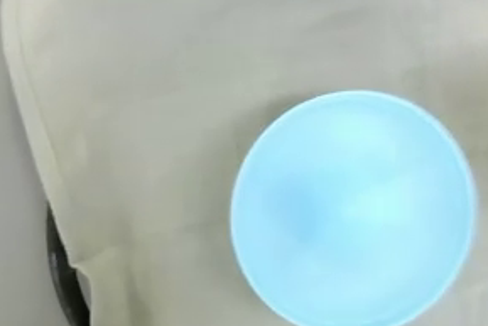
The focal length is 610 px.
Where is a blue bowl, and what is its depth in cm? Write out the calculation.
Pixel: (352, 201)
Endpoints: (232, 213), (475, 213)
Size in the image = 475 - 232 = 243 px
True size ≈ 11.7 cm
Depth = focal length × true size / size in the image = 610 × 11.7 / 243 = 29.4 cm
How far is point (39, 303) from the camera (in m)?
0.335
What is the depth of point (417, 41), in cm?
31.4
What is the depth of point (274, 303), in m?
0.285
